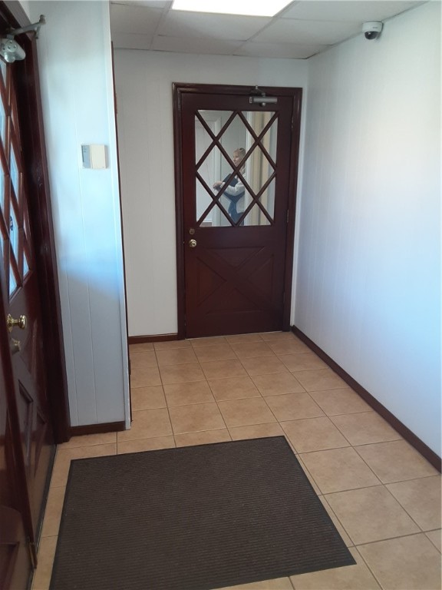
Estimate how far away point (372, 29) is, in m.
2.68
